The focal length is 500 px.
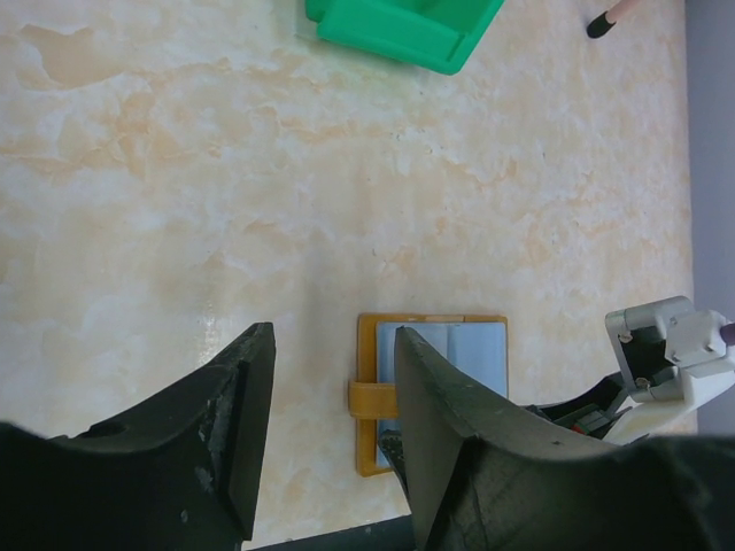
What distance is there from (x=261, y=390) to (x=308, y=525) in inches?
8.21

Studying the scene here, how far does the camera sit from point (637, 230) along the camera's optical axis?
610 millimetres

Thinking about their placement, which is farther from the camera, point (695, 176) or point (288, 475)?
point (695, 176)

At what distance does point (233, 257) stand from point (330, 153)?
97 mm

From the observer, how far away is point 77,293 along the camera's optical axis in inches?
8.59

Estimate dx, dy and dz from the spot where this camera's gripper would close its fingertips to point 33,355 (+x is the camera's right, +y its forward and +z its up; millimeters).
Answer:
(-135, 57, -16)

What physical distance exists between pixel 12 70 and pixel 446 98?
0.294m

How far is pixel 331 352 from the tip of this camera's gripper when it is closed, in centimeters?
16.4

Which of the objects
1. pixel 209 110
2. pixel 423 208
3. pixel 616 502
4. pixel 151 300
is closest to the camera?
pixel 616 502

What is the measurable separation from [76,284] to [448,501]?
20.6 cm

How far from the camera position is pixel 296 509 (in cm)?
28.7

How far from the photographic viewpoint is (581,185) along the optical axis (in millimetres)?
529

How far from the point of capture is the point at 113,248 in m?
0.229

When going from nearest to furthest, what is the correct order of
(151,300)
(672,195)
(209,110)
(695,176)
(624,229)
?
(151,300)
(209,110)
(624,229)
(672,195)
(695,176)

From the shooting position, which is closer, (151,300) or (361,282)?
(151,300)

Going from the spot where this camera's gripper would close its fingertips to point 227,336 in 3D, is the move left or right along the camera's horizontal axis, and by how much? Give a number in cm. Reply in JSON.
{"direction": "left", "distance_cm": 6.5}

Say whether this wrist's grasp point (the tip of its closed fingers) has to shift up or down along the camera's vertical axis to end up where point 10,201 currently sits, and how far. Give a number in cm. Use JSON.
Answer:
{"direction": "up", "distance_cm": 5.2}

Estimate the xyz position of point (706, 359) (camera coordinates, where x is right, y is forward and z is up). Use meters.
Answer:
(0.129, 0.197, -0.032)

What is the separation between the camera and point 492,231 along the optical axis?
0.424m

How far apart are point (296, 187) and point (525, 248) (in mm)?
242

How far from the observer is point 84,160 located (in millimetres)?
223

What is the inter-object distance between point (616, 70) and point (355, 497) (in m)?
0.563

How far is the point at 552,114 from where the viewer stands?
0.501m

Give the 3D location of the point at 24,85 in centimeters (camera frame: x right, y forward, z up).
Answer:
(-15.3, 20.8, 8.5)

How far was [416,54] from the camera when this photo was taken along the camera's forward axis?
13.11 inches

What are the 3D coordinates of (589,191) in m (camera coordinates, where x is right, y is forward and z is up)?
(0.232, 0.538, 0.089)
